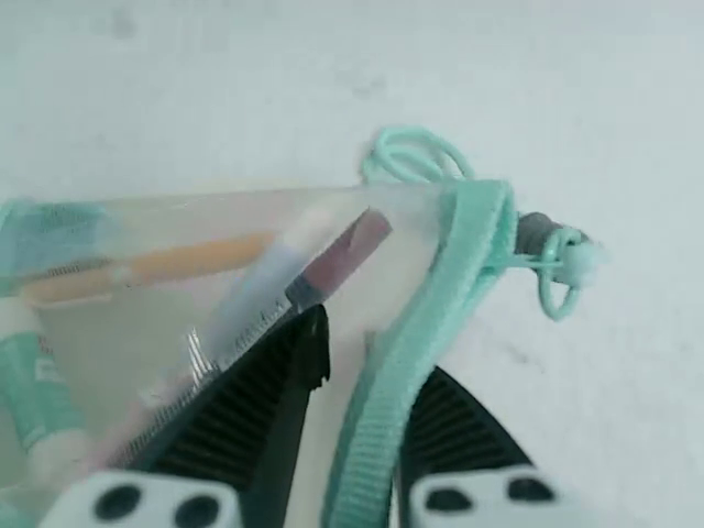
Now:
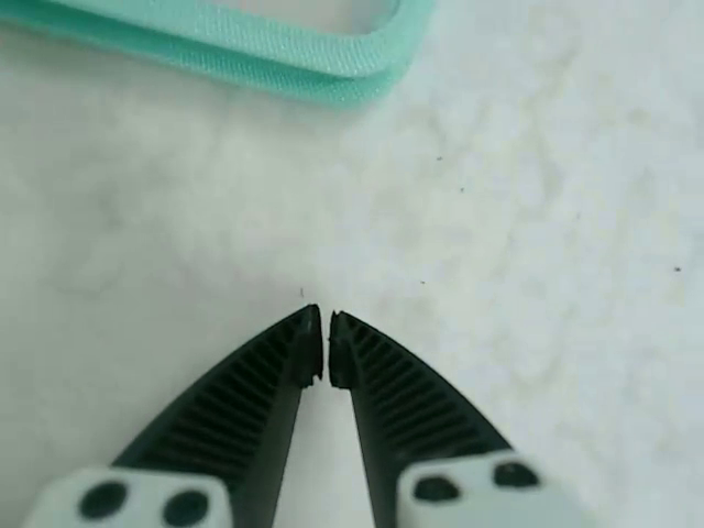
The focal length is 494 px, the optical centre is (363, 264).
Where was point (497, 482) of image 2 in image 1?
on the gripper
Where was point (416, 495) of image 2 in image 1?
on the gripper
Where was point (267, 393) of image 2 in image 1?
on the gripper
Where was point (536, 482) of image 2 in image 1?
on the gripper
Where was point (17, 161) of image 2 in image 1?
out of view
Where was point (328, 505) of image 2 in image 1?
out of view
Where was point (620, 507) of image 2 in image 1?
out of view
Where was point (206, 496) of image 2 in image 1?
on the gripper
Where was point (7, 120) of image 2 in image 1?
out of view
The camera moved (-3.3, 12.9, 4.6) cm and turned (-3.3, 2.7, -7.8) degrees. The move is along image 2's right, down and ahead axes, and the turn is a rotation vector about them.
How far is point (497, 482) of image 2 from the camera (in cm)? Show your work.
Match in image 1: it moves with the camera, so can't triangulate
Depth by eye ≈ 7.9 cm
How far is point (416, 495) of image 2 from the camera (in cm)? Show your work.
Match in image 1: it moves with the camera, so can't triangulate
Depth by eye ≈ 7.6 cm
